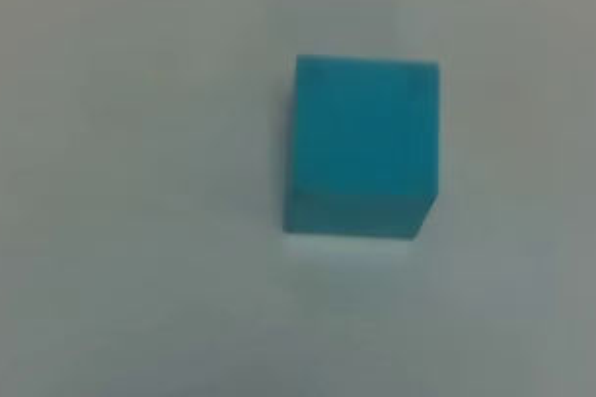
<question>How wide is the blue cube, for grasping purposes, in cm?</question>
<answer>Approximately 3.9 cm.</answer>
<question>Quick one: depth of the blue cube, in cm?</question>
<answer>Approximately 31.2 cm.</answer>
